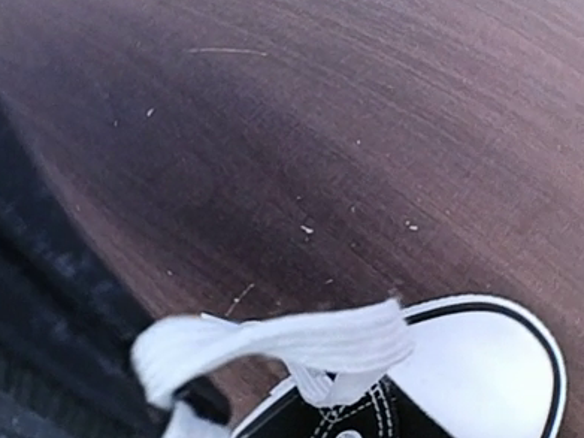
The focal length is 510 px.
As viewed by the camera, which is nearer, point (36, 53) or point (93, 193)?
point (93, 193)

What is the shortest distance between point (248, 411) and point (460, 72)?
213 millimetres

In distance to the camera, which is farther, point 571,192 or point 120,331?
point 571,192

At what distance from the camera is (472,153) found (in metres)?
0.243

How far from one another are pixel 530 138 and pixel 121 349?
243 mm

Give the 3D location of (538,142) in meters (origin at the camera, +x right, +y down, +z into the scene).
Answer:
(0.129, -0.040, 0.243)

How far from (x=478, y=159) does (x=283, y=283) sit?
11.5 cm

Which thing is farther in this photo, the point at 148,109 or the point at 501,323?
the point at 148,109

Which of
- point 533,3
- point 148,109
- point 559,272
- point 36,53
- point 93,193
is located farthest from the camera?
point 36,53

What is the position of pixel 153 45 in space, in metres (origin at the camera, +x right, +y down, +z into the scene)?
(-0.090, -0.116, 0.315)

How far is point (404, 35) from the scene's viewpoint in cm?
29.4

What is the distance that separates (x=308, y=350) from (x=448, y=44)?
0.871ft

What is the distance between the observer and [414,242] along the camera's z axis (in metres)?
0.221

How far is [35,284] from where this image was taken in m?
0.057

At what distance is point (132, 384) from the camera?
2.26 inches

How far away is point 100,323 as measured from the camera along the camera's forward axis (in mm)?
60

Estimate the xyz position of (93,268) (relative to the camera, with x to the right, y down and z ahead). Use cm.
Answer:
(-2.5, 0.6, 6.0)

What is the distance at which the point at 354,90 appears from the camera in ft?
0.891

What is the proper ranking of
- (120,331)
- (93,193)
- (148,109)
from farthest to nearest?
(148,109) > (93,193) > (120,331)

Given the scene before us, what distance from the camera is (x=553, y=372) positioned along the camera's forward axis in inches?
5.73

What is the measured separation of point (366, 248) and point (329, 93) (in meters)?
0.097

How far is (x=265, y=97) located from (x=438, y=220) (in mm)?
117

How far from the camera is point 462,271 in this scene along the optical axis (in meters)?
0.211
